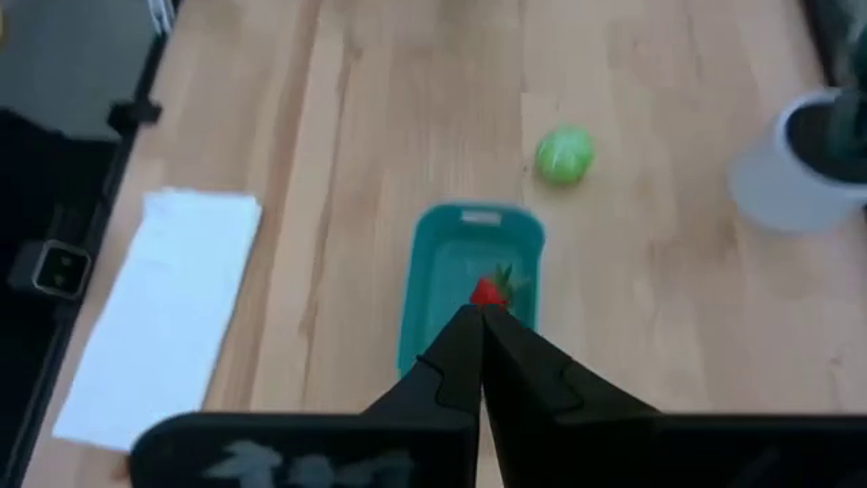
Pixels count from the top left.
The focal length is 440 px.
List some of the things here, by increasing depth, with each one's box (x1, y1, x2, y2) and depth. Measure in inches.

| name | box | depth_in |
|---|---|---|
| white plant pot | [727, 89, 867, 233] | 14.0 |
| green ball | [535, 126, 595, 184] | 15.2 |
| white cloth | [53, 188, 261, 450] | 15.2 |
| teal plastic tray | [397, 203, 545, 377] | 15.8 |

